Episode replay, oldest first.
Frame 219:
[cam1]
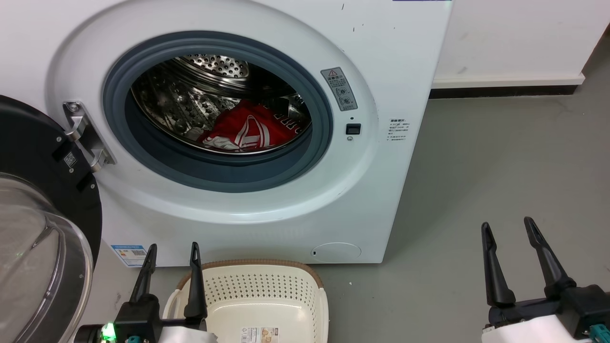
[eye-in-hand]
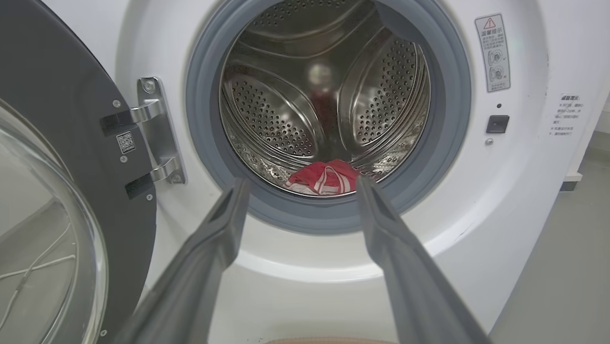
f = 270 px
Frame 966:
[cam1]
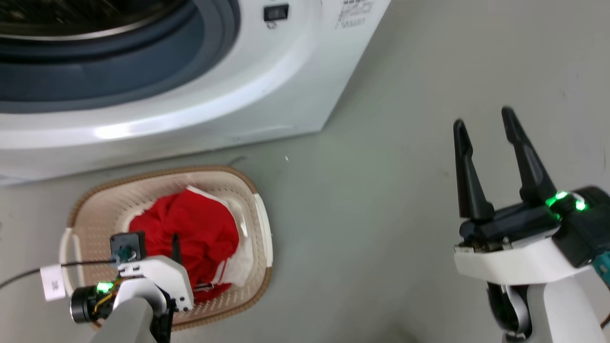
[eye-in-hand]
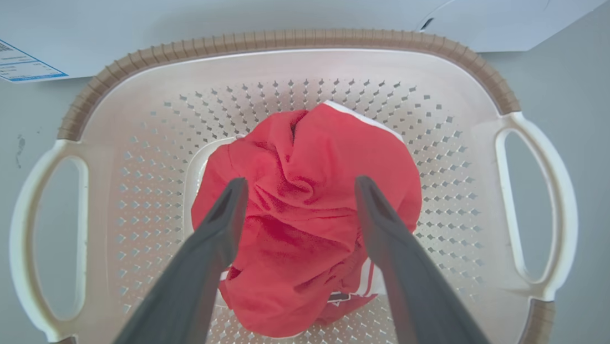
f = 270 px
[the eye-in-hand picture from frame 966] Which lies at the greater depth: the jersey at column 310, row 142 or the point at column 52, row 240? point at column 52, row 240
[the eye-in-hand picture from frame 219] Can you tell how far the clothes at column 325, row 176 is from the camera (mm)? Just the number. 571
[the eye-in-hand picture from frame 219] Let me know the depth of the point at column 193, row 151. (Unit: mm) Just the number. 361
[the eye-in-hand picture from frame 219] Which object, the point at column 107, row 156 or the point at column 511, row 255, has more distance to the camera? point at column 511, row 255
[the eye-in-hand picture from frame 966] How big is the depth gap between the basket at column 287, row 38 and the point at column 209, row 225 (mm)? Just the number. 93
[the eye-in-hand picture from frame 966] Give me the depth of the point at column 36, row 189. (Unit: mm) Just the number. 149
